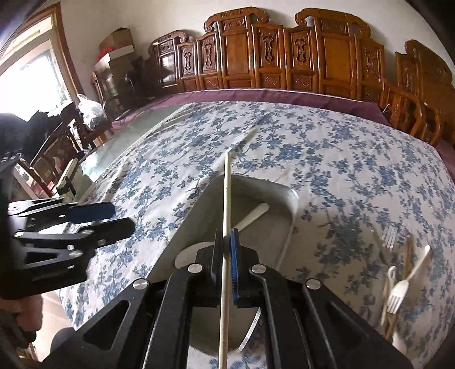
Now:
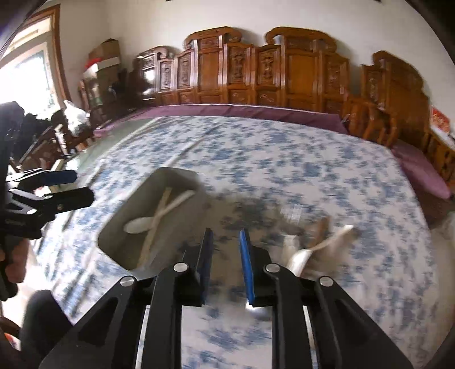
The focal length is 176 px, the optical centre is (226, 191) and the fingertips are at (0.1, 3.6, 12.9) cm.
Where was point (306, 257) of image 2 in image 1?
[405, 291]
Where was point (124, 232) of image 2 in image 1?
[175, 266]
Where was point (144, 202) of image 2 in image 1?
[202, 222]
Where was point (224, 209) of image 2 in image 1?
[314, 234]
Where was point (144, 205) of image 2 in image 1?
[202, 226]
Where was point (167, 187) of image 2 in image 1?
[230, 200]
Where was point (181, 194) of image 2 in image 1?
[253, 210]
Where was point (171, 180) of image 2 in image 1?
[235, 190]
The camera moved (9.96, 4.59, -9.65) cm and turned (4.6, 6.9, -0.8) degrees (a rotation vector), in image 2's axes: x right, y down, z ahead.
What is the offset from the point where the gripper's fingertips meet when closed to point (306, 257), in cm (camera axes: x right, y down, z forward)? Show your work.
In image 1: (405, 291)
Lens distortion: too large to triangulate
Depth ≈ 21.4 cm
Right of the camera ≈ 11.1 cm
Down from the camera ≈ 9.2 cm
From the fingertips = (right, down, depth) - fingertips = (11.1, 9.2, 21.4) - (0.1, 3.6, 12.9) = (11.0, 5.6, 8.5) cm
Would the fingertips close on that exact spot? no
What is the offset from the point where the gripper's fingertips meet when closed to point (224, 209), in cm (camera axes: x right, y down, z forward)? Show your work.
In image 1: (314, 234)
Lens distortion: too large to triangulate
Depth ≈ 31.9 cm
Right of the camera = (x - centre x) · depth / focal length = (224 - 226) · 31.9 / 176 = -0.4 cm
Down from the camera = (y - centre y) · depth / focal length = (209 - 191) · 31.9 / 176 = 3.3 cm
From the fingertips = (right, down, depth) - fingertips = (-0.4, 3.3, 31.9) - (0.1, 3.6, 12.9) = (-0.5, -0.3, 19.0) cm
Would the fingertips close on that exact spot? no
